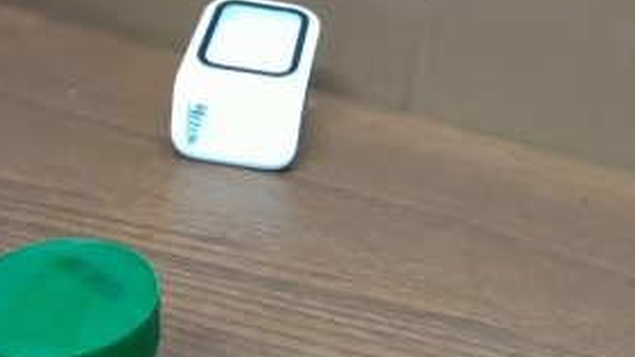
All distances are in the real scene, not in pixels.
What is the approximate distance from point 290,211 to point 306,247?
0.137ft

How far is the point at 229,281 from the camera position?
16.42 inches

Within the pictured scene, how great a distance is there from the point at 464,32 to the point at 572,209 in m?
0.178

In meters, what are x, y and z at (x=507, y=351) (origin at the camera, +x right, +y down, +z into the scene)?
(0.102, 0.092, 0.387)

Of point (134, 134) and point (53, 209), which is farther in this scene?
point (134, 134)

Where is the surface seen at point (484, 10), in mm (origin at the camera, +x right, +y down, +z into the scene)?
(140, -140, 592)

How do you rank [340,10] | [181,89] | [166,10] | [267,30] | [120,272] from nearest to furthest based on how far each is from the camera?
[120,272] < [181,89] < [267,30] < [340,10] < [166,10]

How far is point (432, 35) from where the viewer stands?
62.0cm

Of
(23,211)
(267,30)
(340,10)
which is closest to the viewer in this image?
(23,211)

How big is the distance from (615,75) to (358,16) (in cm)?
22.5

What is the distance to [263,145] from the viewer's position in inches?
20.44

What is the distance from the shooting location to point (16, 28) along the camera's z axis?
28.57 inches

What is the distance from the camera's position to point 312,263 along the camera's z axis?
439mm

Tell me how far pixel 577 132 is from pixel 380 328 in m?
0.306

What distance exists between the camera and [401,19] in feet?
2.051

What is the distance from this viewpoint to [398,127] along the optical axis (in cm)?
62.3

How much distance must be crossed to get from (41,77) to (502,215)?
15.44 inches

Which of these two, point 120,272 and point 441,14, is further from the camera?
point 441,14

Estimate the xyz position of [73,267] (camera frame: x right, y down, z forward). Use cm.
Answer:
(-8.8, 3.2, 28.1)

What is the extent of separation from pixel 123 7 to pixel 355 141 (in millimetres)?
297

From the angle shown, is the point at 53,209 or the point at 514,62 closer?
the point at 53,209

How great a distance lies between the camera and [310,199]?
505 mm

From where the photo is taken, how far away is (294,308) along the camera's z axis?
40.2cm
